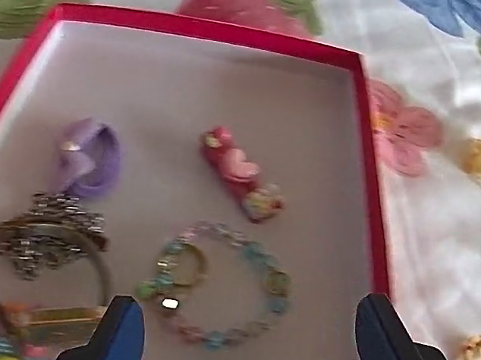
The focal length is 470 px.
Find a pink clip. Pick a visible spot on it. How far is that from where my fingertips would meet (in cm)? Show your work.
Where the fingertips would meet: at (249, 307), depth ≈ 13.1 cm
Pink clip: at (261, 201), depth ≈ 24.1 cm
Ahead = object depth − fingertip depth = 24.1 − 13.1 = 11.0 cm
Right of the fingertips ≈ 0.6 cm
Down from the fingertips ≈ -2.6 cm
Total distance = √(ahead² + right² + down²) = √(11.0² + 0.6² + (-2.6)²) = 11.3 cm
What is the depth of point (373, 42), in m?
0.352
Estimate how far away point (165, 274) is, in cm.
21.1
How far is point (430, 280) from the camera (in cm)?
25.0
